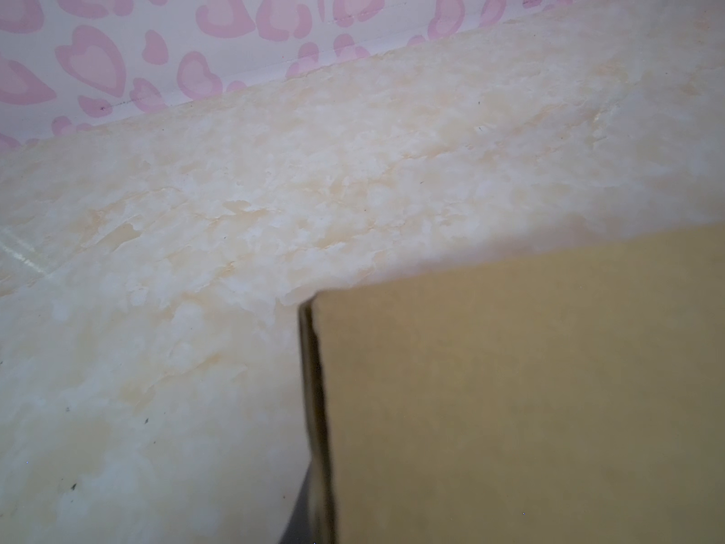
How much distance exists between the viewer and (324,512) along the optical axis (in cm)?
6.2

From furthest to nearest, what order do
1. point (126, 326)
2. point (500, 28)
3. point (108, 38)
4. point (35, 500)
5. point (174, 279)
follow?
point (500, 28) → point (108, 38) → point (174, 279) → point (126, 326) → point (35, 500)

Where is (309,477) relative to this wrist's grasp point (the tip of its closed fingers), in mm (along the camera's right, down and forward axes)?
(-22, 56, 74)

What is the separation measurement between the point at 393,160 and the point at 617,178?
19.7 cm

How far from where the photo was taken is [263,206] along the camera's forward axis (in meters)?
0.288

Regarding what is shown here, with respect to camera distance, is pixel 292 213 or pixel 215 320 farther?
pixel 292 213

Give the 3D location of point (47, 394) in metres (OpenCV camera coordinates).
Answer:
(-0.222, 0.081, 0.199)

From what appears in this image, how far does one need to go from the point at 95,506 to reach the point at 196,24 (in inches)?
18.97

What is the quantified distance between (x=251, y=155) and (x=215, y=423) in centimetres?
25.8

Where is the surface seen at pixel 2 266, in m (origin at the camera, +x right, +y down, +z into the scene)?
(-0.342, -0.005, 0.264)

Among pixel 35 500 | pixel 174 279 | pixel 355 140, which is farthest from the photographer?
pixel 355 140

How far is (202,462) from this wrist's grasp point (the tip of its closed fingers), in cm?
13.1

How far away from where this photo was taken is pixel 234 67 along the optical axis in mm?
427

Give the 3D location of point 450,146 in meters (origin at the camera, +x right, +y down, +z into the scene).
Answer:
(0.089, -0.120, 0.320)

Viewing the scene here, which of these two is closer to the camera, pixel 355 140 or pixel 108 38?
pixel 355 140

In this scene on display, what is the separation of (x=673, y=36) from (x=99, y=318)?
69.7 cm

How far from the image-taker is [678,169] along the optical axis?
28.4 cm

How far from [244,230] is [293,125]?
156 mm

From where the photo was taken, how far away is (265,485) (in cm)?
16.8

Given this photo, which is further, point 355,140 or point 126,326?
point 355,140

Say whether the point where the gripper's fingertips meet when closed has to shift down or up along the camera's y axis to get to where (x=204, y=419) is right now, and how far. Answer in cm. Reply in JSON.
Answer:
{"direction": "down", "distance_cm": 3.7}

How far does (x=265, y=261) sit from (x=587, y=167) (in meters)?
0.301

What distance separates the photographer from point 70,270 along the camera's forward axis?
258mm

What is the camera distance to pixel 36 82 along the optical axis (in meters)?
0.364

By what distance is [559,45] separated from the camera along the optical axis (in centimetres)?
41.9

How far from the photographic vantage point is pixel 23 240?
282mm

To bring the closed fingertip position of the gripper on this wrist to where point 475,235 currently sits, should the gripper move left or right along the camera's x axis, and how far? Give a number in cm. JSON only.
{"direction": "right", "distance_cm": 9.9}
